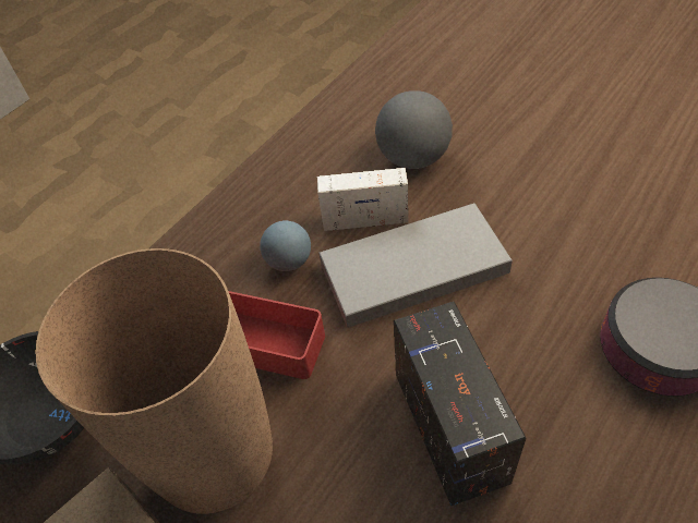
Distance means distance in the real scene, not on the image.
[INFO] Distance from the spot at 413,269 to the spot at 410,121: 13.6 centimeters
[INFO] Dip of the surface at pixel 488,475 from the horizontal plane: 90°
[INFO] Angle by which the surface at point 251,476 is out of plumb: 5°
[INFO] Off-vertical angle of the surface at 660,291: 90°
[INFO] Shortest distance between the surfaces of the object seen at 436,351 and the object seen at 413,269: 5.4 centimeters
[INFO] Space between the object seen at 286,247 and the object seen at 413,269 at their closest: 0.7 centimeters
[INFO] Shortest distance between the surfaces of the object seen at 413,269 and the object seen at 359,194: 1.5 centimeters
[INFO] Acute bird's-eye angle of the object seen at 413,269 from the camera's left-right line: 19°
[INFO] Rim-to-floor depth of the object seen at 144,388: 16.4 centimeters
